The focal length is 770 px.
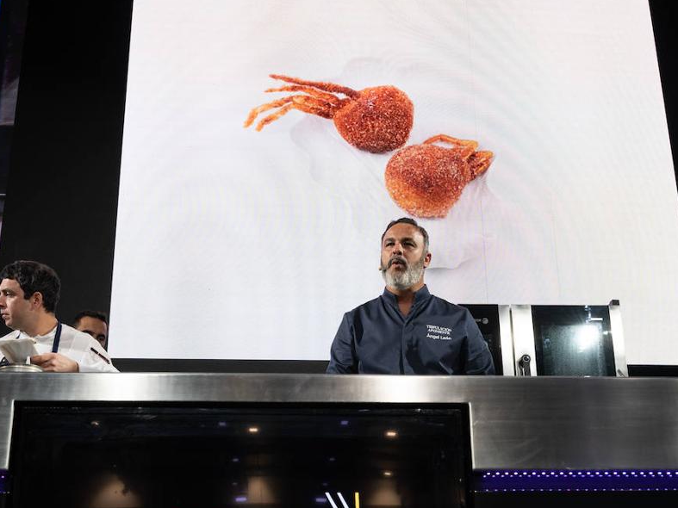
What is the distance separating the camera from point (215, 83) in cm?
347

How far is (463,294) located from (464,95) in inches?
36.7

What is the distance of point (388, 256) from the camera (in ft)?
8.45

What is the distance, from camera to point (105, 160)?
3.37m

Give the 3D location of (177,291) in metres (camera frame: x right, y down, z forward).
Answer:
(-0.67, 0.16, 3.18)

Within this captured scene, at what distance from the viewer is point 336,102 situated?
11.5 feet

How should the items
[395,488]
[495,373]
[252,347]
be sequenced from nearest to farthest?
[395,488]
[495,373]
[252,347]

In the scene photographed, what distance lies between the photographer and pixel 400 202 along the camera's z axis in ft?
11.1

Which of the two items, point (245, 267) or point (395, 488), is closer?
point (395, 488)

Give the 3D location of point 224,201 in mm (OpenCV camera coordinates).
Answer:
(-491, -226, 3307)

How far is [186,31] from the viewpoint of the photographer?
11.6 ft

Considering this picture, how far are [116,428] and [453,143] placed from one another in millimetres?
2576

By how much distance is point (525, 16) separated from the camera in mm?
3653

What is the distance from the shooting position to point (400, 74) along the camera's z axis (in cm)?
353

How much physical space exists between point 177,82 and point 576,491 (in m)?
2.76

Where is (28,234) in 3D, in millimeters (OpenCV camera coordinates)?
(-1318, -82, 3271)

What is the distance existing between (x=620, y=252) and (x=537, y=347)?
4.75 feet

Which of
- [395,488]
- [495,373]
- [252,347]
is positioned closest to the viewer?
[395,488]

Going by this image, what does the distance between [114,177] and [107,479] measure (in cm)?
240

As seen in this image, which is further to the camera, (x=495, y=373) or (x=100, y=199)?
(x=100, y=199)

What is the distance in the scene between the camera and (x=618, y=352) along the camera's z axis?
2.16 metres

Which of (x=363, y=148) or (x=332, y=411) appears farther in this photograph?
(x=363, y=148)

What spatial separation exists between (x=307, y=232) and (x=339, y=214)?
0.54ft
